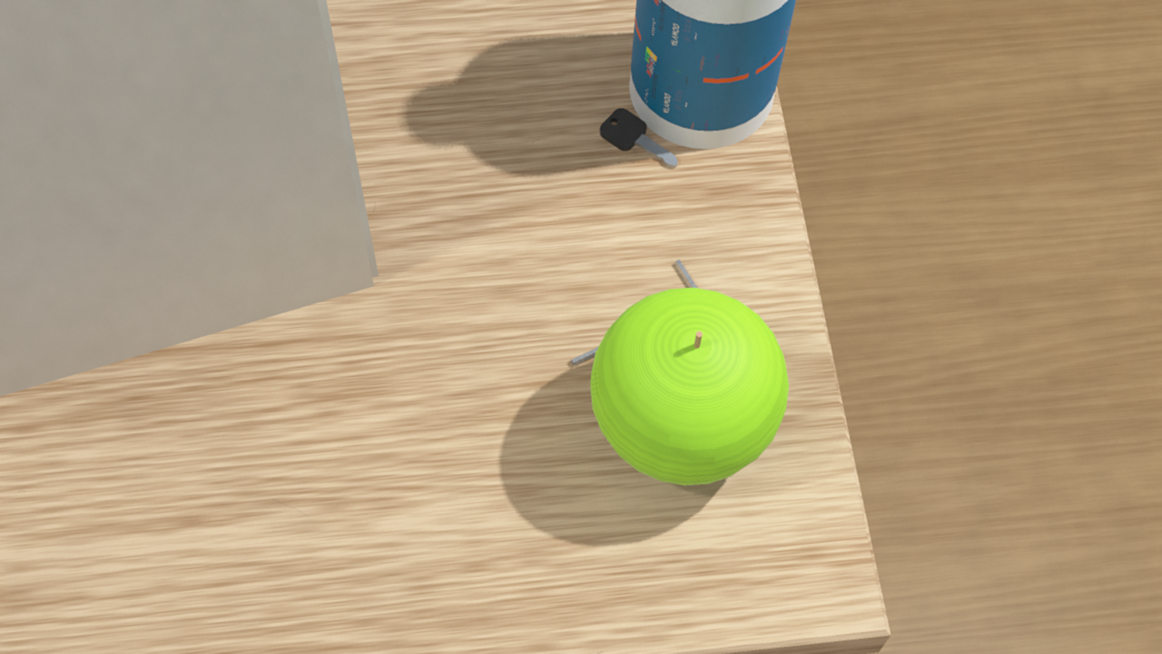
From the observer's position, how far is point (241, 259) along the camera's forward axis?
0.65 m

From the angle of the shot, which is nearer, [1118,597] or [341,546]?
[341,546]

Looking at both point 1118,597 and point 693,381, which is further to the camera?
point 1118,597

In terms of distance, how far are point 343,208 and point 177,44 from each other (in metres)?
0.13

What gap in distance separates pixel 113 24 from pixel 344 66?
0.26 meters

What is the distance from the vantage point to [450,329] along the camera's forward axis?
701 mm

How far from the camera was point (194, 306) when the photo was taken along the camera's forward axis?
2.205 feet

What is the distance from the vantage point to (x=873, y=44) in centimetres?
169.4

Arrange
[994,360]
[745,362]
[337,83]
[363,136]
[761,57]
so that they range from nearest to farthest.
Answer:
1. [337,83]
2. [745,362]
3. [761,57]
4. [363,136]
5. [994,360]

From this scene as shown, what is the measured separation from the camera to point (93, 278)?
2.059 ft

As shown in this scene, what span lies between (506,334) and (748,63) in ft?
0.52

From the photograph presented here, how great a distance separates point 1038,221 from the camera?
1598mm

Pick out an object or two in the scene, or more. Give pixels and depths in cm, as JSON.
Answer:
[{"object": "key", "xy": [633, 135], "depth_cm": 74.5}]

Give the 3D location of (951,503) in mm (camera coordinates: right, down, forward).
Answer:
(342, 163, 1458)

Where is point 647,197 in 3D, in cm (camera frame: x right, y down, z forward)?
(3.1, -6.0, 73.4)

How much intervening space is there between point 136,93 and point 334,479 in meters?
0.20

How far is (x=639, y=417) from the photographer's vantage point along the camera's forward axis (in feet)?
2.02

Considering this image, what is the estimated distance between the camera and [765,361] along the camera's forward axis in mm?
624
